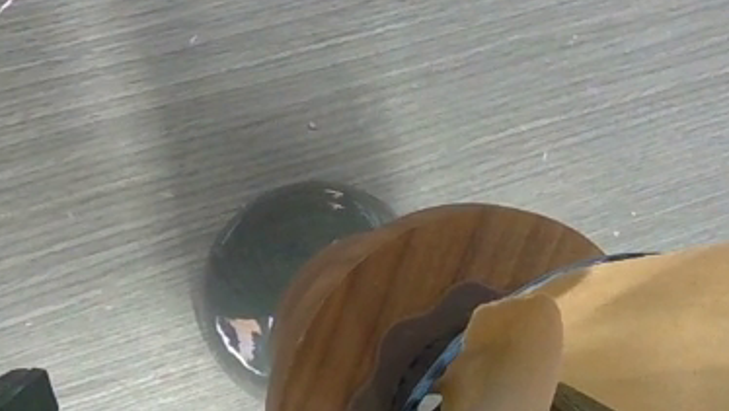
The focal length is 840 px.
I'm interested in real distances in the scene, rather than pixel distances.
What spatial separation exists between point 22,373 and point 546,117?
10.64 inches

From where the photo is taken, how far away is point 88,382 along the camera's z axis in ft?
1.006

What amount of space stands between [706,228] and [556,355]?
1.021 feet

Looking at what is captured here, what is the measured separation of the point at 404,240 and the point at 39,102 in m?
0.164

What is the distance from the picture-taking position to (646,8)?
37.4 cm

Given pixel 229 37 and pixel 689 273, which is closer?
pixel 689 273

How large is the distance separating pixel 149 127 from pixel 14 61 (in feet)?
0.166

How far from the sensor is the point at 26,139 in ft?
0.954

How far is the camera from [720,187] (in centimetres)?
39.9

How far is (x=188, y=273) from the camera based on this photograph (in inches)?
12.44

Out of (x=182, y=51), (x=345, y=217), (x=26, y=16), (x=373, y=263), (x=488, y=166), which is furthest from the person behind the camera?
(x=488, y=166)

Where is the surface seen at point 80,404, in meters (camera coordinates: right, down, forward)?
(-0.108, 0.075, 0.306)

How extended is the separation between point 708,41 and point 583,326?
0.941 ft

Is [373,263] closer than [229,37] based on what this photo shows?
Yes

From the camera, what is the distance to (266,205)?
323 millimetres

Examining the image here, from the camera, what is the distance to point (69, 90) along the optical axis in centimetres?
29.4

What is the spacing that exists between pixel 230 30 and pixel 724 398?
0.221m

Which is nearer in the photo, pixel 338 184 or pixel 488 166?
pixel 338 184

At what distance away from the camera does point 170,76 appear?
306mm

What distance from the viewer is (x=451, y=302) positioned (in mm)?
194

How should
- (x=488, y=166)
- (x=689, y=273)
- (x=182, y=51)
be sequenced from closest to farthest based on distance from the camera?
(x=689, y=273), (x=182, y=51), (x=488, y=166)

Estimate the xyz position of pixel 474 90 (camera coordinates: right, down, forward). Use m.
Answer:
(0.043, -0.045, 0.350)

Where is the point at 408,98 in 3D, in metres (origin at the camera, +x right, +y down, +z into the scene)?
(0.016, -0.041, 0.340)
